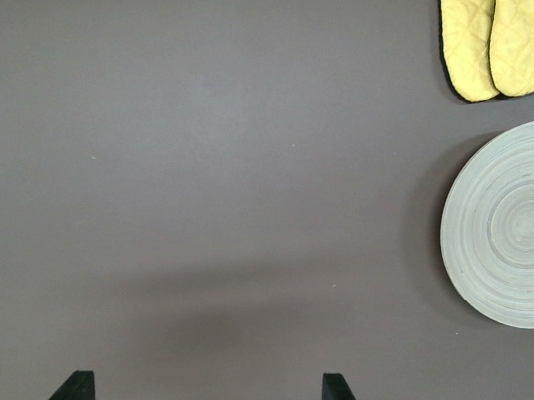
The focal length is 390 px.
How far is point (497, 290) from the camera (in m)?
0.555
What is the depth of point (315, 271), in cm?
56.7
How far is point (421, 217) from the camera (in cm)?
56.1
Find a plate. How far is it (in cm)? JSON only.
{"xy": [495, 221], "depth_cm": 54.2}
